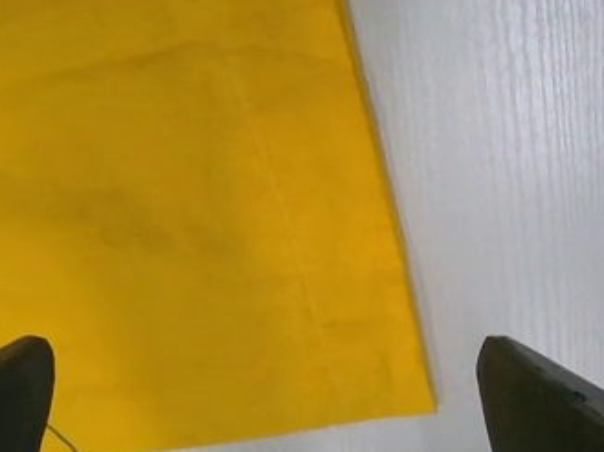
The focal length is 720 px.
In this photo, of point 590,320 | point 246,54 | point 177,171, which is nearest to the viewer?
point 246,54

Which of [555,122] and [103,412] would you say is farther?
[103,412]

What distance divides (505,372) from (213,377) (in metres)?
0.214

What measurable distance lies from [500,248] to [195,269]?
124mm

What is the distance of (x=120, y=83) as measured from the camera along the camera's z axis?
26.3cm

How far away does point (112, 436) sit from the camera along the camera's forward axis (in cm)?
35.3

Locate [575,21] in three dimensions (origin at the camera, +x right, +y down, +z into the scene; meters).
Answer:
(0.091, -0.068, 0.243)

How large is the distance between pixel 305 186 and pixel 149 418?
5.82 inches

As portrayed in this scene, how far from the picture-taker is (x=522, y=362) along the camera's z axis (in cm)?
12.7

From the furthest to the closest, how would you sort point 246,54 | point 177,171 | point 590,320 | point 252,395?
point 252,395 → point 590,320 → point 177,171 → point 246,54

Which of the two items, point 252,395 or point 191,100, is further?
point 252,395

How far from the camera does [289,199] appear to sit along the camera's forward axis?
0.281 metres

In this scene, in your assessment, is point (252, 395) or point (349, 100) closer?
point (349, 100)

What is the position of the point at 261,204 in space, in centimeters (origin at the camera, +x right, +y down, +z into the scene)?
(-1.6, -0.8, 28.3)

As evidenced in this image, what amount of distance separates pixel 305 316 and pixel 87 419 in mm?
128

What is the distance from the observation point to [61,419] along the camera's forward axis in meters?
0.350

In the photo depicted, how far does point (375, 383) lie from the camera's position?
32.2 cm

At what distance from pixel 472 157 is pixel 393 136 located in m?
0.030

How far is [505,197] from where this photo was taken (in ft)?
0.903

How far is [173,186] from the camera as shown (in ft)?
0.924

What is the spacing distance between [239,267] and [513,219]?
110 millimetres

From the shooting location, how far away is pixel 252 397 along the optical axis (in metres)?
0.333

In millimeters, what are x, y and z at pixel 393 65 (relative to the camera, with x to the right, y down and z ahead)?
(32, -56, 255)
